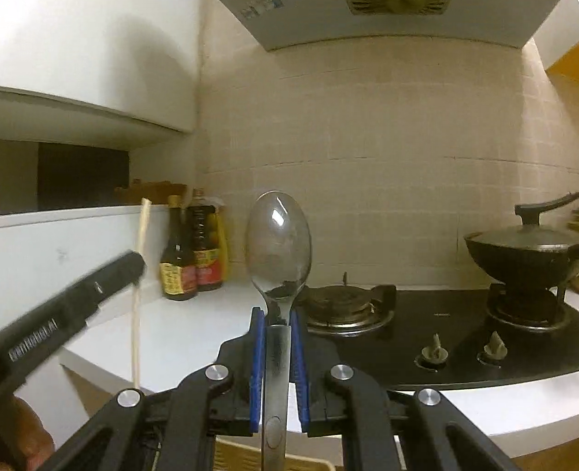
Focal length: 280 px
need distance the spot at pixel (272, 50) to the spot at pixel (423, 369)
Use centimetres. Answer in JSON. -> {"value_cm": 95.8}
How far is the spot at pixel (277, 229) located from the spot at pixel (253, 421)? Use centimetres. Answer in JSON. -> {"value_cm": 7.7}
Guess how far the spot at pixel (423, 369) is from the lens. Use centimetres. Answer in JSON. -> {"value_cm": 31.9}
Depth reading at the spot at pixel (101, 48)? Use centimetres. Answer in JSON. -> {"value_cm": 46.9}
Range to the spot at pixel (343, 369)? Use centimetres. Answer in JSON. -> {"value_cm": 7.9}
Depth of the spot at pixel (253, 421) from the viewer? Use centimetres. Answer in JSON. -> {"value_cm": 6.6}
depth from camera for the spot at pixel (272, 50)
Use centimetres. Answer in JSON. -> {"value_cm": 80.2}
